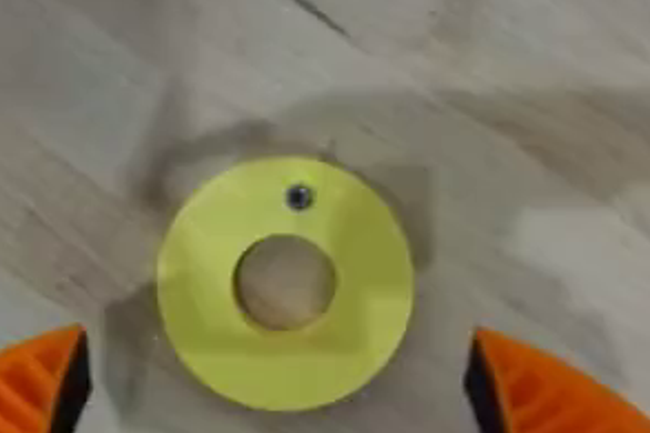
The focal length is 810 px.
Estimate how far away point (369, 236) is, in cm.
27.9
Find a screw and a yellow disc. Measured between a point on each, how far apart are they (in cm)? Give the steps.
Screw: at (302, 196), depth ≈ 27.6 cm
Yellow disc: at (285, 283), depth ≈ 29.6 cm
Gap in the image plane ≈ 2.9 cm
Depth gap = 29.6 − 27.6 = 2.0 cm
Straight-line distance = √(gap in the image plane² + depth gap²) = √(2.9² + 2.0²) = 3.5 cm
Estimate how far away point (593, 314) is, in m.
0.295
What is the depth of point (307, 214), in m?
0.278
